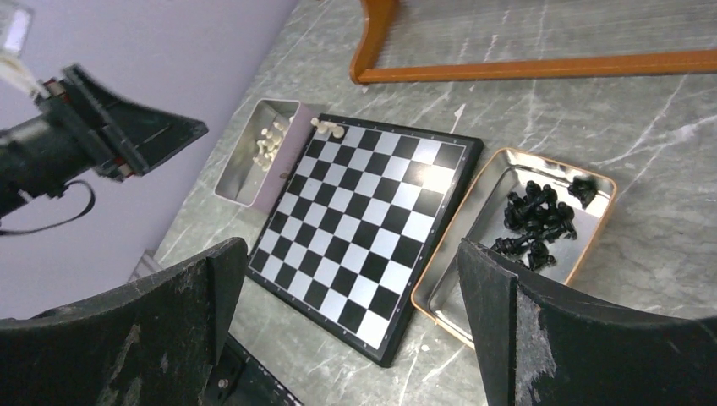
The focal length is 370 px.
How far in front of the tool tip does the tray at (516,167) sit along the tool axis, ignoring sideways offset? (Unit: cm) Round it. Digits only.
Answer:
21
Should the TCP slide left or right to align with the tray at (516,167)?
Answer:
right
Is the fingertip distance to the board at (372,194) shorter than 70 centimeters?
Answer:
Yes
